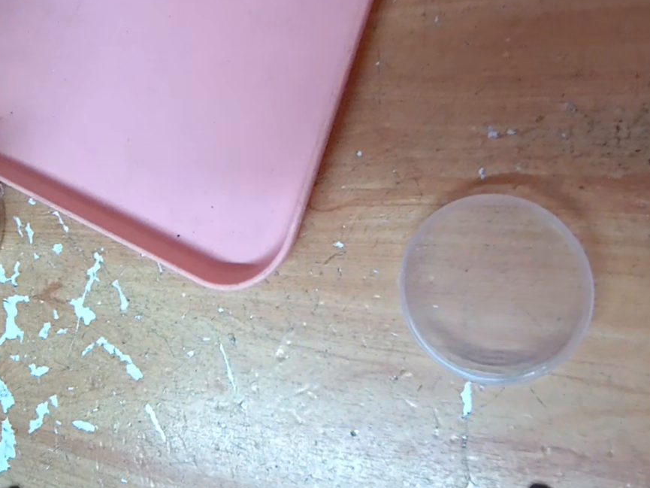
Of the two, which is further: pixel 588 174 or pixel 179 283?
pixel 179 283

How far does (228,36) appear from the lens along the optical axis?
8.65 inches

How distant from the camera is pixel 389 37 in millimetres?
202

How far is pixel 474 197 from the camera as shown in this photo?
0.20 meters

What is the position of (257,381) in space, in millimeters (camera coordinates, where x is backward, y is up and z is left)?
(-229, -58, 32)

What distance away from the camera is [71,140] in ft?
0.82

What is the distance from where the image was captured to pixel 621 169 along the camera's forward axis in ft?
0.60

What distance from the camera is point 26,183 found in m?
0.25

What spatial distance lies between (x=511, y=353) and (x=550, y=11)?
0.12 meters

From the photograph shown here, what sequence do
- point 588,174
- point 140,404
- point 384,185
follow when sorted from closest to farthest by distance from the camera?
point 588,174 < point 384,185 < point 140,404

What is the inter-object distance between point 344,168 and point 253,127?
4.5cm

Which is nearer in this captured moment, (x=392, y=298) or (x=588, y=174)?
(x=588, y=174)

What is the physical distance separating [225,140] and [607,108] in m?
0.15

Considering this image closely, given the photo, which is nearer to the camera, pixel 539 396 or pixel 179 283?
pixel 539 396

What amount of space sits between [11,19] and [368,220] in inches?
8.71

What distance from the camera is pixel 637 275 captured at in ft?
0.60

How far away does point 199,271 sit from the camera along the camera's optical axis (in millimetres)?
223

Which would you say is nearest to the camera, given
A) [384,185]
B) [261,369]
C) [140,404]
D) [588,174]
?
[588,174]

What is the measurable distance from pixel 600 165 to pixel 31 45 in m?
0.27

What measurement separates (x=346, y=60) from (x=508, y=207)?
0.08 m

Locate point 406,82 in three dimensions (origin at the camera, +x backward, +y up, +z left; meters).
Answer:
(-0.202, 0.060, -0.031)

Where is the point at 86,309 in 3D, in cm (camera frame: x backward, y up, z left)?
(-25.6, -3.2, 12.7)

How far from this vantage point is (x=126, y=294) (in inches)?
9.77
